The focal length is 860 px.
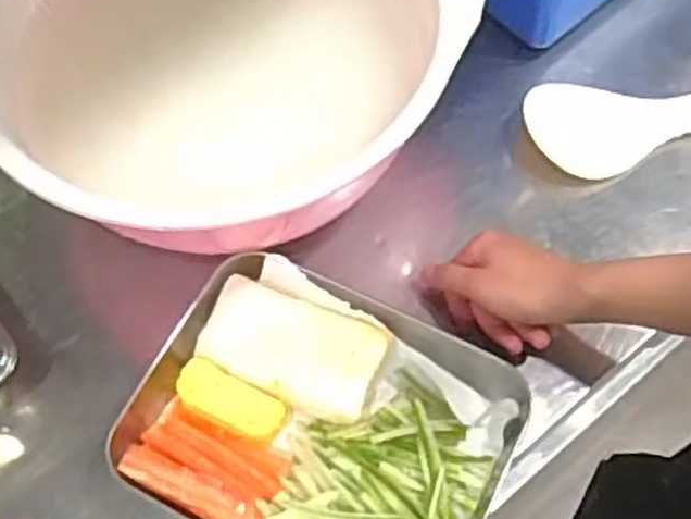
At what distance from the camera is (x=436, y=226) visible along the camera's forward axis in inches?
27.95

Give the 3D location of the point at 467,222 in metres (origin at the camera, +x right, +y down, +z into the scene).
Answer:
(0.101, -0.030, 0.714)

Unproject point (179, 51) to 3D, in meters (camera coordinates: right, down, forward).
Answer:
(-0.133, -0.167, 0.708)

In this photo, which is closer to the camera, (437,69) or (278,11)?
(437,69)

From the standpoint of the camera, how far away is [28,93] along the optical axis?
2.134 feet

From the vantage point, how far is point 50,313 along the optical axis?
0.69m

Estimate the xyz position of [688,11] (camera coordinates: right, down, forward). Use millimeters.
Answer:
(317, -228, 801)

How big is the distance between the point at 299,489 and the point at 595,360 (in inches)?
9.45

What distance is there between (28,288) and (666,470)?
1.726 ft

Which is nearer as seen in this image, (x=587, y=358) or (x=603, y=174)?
(x=587, y=358)

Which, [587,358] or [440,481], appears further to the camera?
[587,358]

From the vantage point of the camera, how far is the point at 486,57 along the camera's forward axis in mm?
777

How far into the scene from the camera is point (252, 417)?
606 millimetres

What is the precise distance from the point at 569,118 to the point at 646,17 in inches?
5.98

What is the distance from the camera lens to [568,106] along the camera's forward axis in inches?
28.91

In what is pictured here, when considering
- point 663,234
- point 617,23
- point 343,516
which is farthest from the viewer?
point 617,23

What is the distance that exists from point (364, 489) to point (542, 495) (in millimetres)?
992

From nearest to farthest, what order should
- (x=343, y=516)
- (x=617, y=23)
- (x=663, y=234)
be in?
1. (x=343, y=516)
2. (x=663, y=234)
3. (x=617, y=23)

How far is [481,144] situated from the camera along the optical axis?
745 mm

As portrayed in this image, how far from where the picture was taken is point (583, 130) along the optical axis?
725 millimetres

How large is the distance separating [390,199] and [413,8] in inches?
5.92

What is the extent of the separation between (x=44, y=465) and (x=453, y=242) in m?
0.36

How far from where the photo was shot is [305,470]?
599 millimetres
